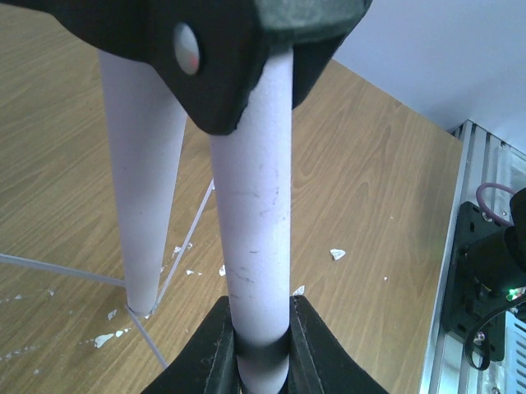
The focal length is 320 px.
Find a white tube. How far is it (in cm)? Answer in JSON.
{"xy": [251, 159], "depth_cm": 5.0}
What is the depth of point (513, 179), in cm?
52.0
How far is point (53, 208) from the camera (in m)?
0.280
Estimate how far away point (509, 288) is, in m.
0.346
